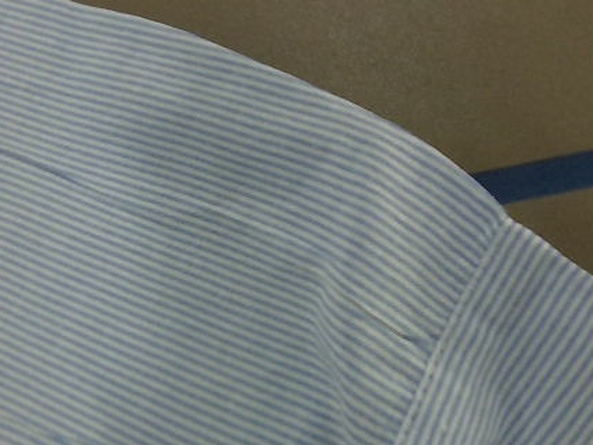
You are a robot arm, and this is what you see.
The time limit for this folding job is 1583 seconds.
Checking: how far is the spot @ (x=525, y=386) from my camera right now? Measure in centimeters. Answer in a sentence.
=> The photo places the spot @ (x=525, y=386) at a depth of 15.3 cm.
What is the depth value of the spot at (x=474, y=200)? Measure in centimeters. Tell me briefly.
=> The depth of the spot at (x=474, y=200) is 16.5 cm.
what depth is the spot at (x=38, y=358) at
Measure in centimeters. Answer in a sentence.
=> The camera sees the spot at (x=38, y=358) at a depth of 18.1 cm.
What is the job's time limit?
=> The time limit is 1583 seconds.
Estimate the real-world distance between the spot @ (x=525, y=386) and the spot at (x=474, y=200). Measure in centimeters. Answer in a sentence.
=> The vector from the spot @ (x=525, y=386) to the spot at (x=474, y=200) has a length of 4.8 cm.
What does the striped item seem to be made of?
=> It seems to be made of thin woven fabric.
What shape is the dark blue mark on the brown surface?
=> A straight, narrow band
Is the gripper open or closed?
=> Can't tell; no gripper in view
